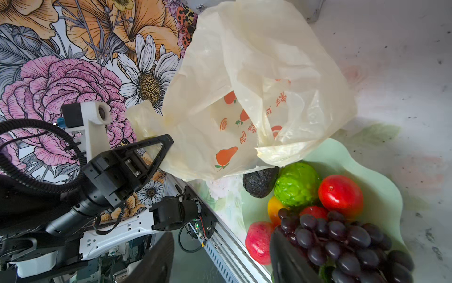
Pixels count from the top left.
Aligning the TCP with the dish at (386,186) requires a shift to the right.
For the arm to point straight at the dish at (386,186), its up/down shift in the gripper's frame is 0.03 m down.
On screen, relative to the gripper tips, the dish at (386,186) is higher.
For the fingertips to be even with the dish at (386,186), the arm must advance 0.08 m.
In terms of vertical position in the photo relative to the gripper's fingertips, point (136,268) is further down.
